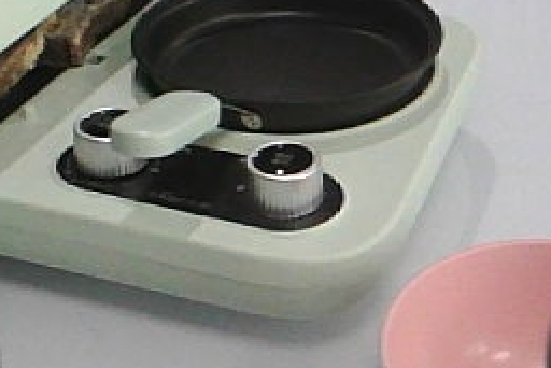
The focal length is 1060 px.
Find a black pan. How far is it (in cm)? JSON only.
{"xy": [300, 52], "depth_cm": 58.2}
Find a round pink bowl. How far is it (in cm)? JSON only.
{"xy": [465, 328], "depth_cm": 40.7}
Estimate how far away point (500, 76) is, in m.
0.67
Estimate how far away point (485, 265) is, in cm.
41.0
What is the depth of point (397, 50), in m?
0.58
